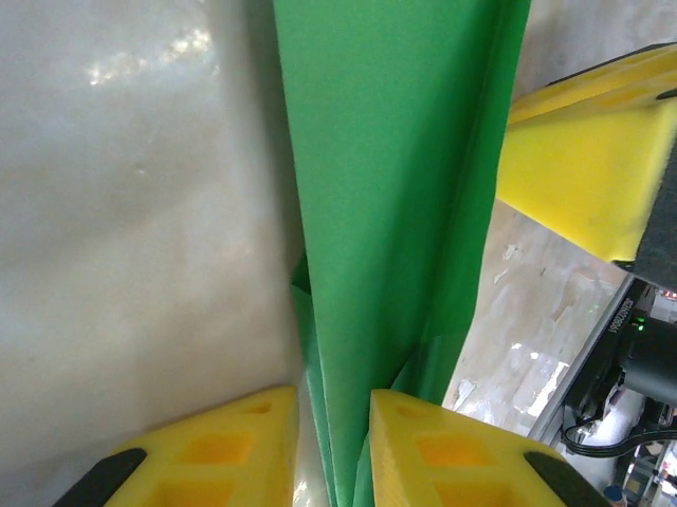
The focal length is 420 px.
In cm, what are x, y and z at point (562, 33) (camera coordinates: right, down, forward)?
(7.9, -7.7, 14.2)

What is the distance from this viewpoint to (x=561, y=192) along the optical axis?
93mm

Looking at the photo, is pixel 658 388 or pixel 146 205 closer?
pixel 146 205

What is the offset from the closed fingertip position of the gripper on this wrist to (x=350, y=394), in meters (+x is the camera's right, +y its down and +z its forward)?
(0.004, -0.002, 0.004)

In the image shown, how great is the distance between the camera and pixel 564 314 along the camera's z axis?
232mm

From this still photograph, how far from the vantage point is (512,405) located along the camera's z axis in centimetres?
20.9

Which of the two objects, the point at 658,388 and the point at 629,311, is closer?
the point at 658,388

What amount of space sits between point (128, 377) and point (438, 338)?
7.2 cm

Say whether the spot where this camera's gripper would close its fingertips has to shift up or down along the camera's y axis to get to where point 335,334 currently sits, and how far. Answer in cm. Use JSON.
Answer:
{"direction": "up", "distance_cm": 1.8}

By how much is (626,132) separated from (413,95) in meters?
0.042

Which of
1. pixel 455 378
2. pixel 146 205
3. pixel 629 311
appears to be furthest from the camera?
pixel 629 311

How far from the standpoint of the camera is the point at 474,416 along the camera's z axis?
17.6 centimetres

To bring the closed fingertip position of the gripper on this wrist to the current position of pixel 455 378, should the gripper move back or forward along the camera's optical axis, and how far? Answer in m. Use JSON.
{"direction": "forward", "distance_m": 0.059}

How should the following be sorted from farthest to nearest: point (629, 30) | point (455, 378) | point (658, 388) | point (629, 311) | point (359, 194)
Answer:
point (629, 311)
point (658, 388)
point (629, 30)
point (455, 378)
point (359, 194)

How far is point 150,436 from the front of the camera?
69 mm

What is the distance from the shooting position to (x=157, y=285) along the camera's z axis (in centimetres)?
6.6

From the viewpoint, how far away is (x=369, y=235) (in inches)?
3.47

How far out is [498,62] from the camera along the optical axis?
94mm

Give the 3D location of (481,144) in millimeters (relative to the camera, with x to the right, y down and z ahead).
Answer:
(36, -27, 99)

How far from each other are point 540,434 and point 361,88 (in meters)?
0.268

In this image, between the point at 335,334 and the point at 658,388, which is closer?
the point at 335,334

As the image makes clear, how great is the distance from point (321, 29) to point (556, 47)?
11.3cm

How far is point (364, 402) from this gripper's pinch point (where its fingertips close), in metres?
0.011

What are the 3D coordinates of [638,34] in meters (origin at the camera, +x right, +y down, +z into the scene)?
(0.146, -0.106, 0.197)

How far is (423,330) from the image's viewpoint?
0.354ft

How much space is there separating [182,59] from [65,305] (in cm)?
3.9

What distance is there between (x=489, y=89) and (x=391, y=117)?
3.0 cm
